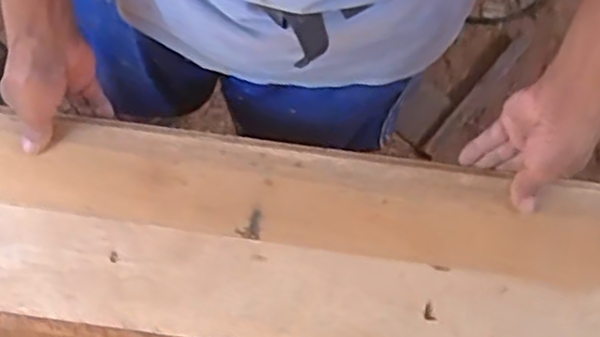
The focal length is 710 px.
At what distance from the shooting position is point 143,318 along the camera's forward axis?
0.635m

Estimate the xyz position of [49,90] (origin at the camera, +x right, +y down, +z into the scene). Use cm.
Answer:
(-21.9, -6.9, 60.3)

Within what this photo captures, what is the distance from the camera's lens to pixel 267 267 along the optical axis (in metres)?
0.663

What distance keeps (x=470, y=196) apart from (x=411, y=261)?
86 mm

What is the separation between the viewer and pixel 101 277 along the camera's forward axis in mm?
642

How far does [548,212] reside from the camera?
0.707 meters

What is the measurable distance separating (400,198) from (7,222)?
37.1cm

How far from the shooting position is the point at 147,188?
0.661m

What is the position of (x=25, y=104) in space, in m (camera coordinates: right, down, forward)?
(-0.238, -0.056, 0.596)

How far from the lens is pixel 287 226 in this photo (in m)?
0.672

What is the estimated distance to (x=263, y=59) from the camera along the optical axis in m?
0.604

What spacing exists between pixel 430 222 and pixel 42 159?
1.214ft

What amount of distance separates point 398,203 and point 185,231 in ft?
0.664

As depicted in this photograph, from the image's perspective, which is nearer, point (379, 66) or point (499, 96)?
point (379, 66)

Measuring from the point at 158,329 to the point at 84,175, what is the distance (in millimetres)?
161

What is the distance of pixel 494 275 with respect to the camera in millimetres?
686

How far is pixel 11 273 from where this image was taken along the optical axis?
62.6 cm

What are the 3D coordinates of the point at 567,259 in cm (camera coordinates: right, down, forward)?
(24.1, 8.5, 69.7)

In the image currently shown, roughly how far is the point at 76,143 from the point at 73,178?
0.114 ft
